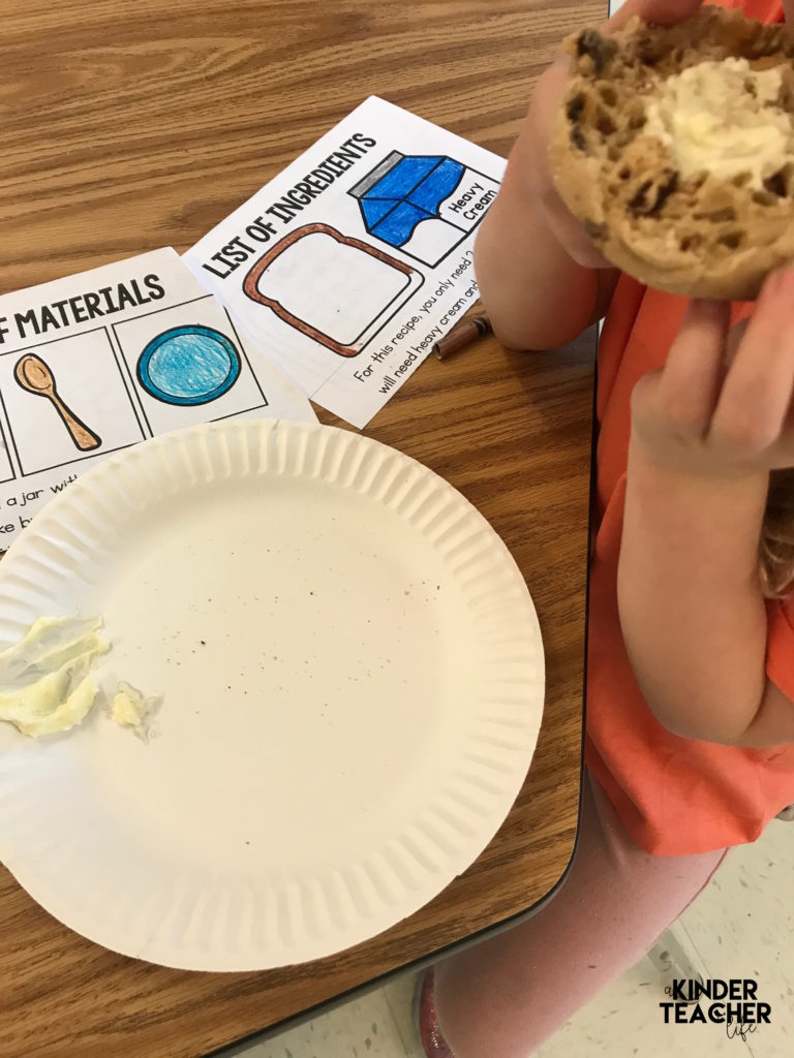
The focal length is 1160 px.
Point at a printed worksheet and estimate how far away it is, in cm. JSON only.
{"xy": [356, 255], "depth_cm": 51.8}
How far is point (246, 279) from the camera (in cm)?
50.8
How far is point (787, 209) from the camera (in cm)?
34.2
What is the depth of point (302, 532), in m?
0.45
